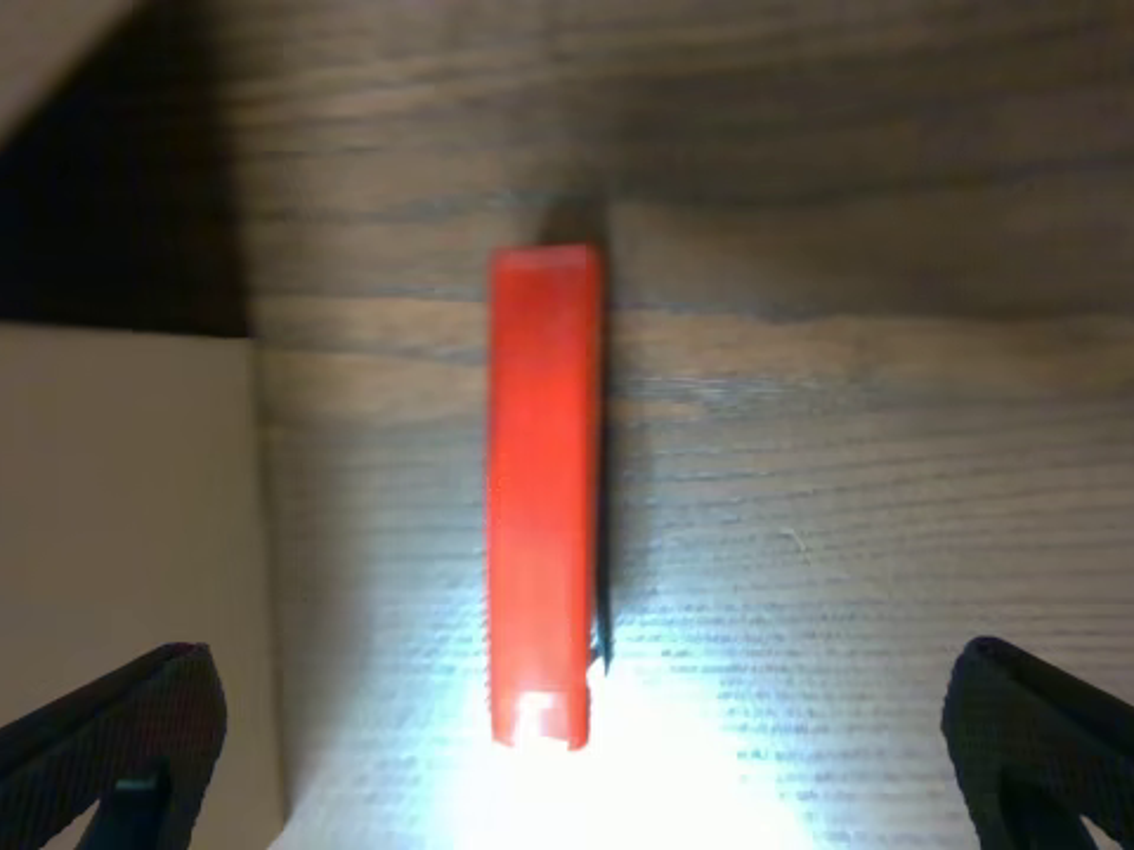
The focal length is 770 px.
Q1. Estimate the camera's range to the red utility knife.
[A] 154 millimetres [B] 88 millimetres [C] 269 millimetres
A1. A

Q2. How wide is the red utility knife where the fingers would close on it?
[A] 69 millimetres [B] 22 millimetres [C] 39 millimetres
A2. B

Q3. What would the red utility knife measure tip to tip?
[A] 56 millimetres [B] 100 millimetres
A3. B

